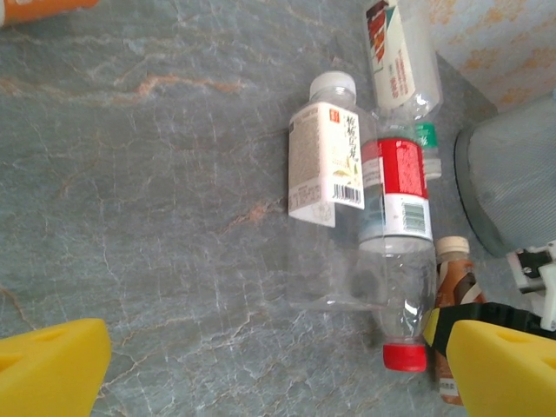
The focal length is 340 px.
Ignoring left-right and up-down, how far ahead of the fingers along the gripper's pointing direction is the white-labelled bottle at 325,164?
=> About 16.4 centimeters
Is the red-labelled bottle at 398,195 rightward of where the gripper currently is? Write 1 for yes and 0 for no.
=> 1
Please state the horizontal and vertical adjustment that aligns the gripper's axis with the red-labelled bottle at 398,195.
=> Right: 9.9 centimeters; down: 4.1 centimeters
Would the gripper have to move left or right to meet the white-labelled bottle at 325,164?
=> Right
